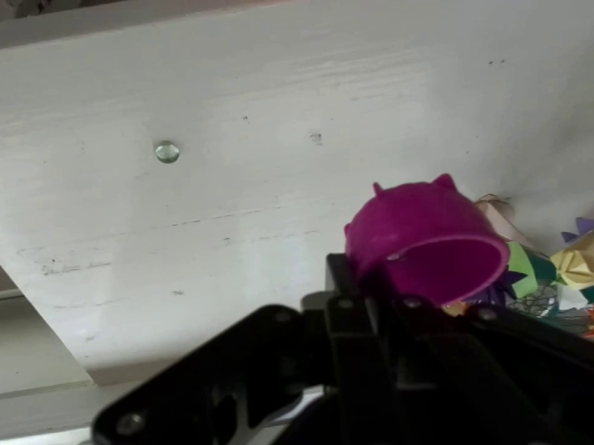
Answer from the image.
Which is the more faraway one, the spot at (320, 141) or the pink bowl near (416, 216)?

The spot at (320, 141), I'd say.

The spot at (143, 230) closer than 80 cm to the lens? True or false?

true

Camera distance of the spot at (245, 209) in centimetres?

Around 42.5 cm.

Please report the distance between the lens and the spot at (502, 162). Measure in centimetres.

Depth: 43.2 cm.

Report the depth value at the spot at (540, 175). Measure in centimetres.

About 45.0 cm.

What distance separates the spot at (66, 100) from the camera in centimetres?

33.0 cm.

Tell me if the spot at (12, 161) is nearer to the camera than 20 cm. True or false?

false

